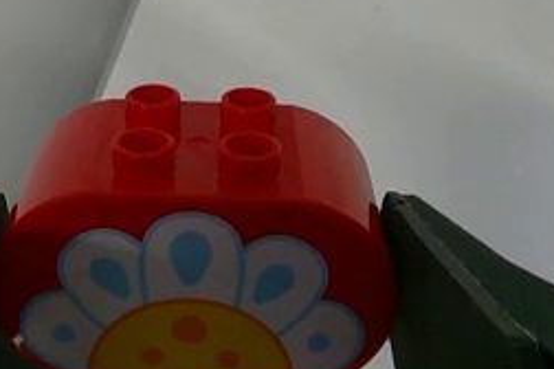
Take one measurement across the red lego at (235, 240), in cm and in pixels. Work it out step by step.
Real size ≈ 5.5 cm
Opposite edges: (6, 235), (384, 244)
Size in pixels = sqrt((384 - 6)^2 + (244 - 235)^2) = 378 px
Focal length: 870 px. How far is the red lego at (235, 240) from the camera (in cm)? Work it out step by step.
Depth = focal length * real size / size in pixels = 870 * 5.5 / 378 = 12.7 cm
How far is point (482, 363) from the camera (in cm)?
9.5
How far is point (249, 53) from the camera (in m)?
0.442
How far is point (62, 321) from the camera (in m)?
0.131
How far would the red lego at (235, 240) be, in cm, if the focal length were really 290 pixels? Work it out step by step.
Depth = focal length * real size / size in pixels = 290 * 5.5 / 378 = 4.2 cm
